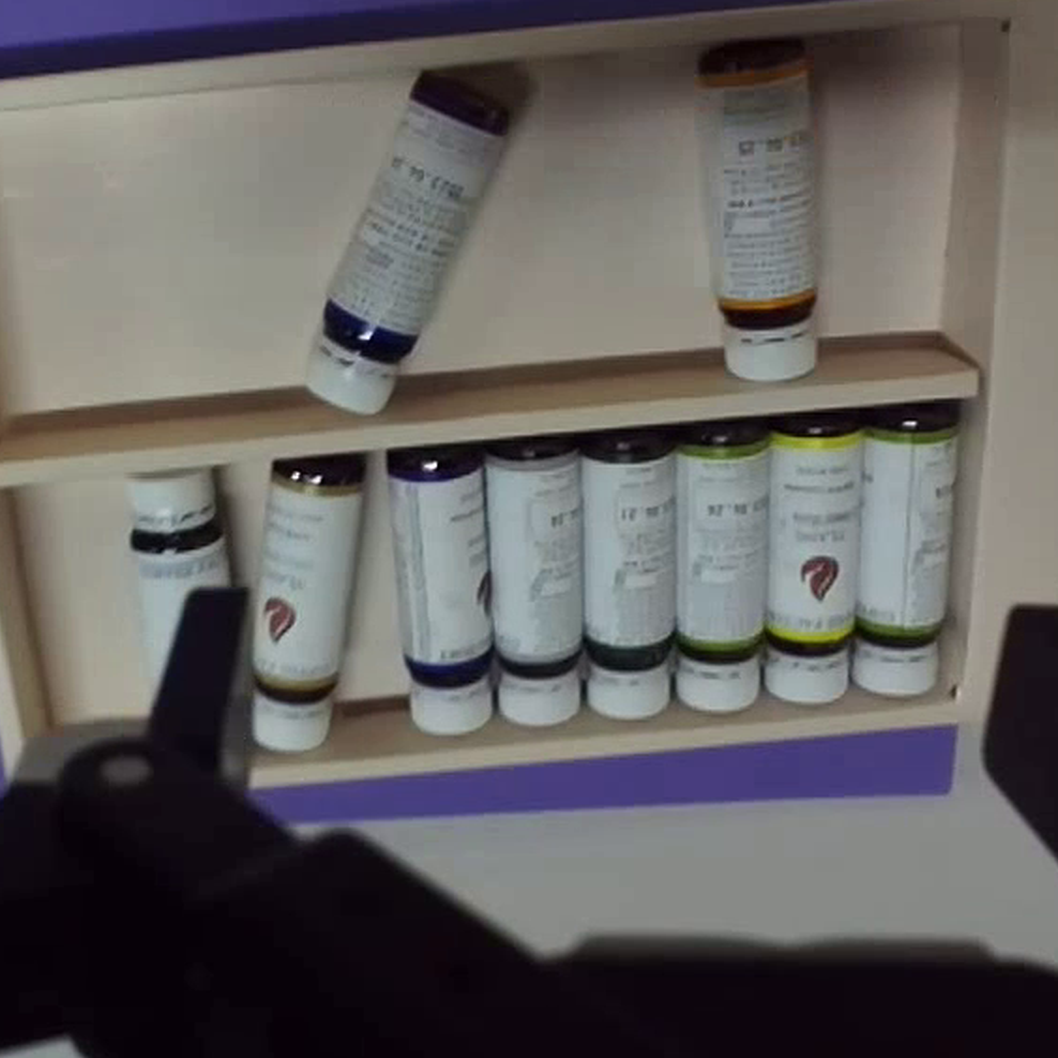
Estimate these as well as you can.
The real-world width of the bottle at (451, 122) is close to 0.023 m.
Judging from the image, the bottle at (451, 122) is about 0.080 m long.
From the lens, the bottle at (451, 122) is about 0.311 m away.
